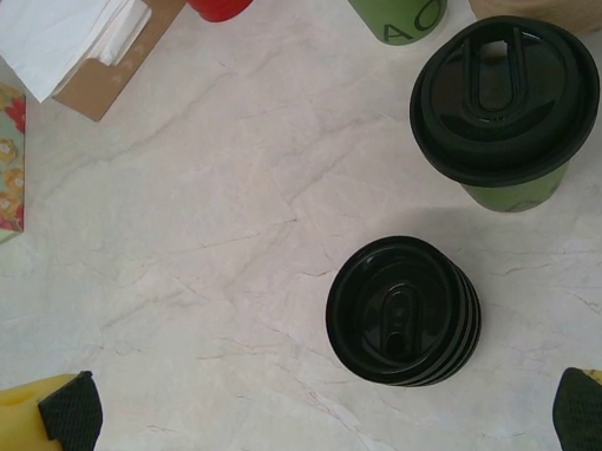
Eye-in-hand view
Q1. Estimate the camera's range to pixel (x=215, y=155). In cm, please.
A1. Estimated at 45.5cm.

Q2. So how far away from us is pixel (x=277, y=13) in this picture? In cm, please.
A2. 46.4cm, roughly.

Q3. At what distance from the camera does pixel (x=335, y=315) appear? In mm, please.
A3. Close to 299mm.

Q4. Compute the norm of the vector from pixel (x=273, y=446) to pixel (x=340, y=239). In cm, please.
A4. Roughly 16.6cm in a straight line.

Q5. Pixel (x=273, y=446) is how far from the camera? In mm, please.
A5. It's roughly 352mm from the lens.

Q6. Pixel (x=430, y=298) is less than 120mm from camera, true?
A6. No

